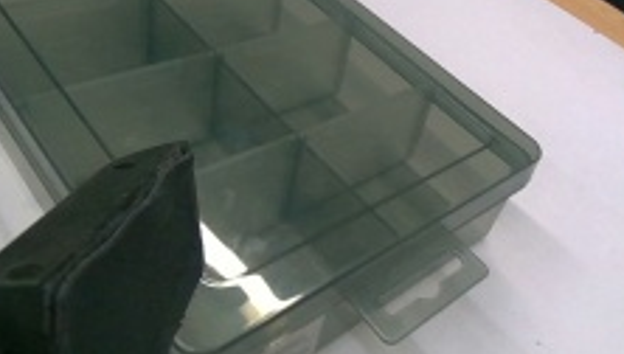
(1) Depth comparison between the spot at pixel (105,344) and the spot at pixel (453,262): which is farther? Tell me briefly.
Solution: The spot at pixel (453,262), it's more distant.
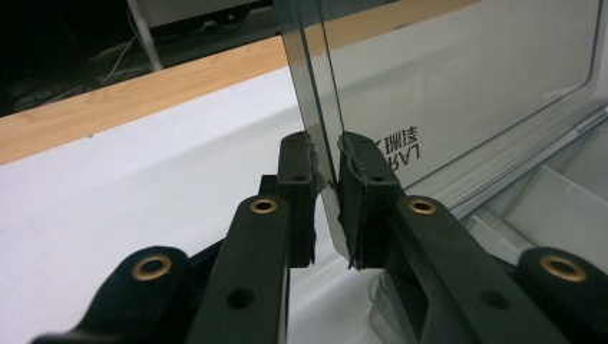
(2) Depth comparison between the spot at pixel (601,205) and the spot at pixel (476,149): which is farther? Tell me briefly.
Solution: The spot at pixel (476,149), it's more distant.
